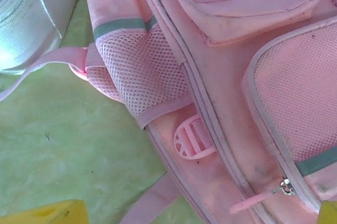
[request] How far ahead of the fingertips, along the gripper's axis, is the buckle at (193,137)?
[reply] 10.4 centimeters.
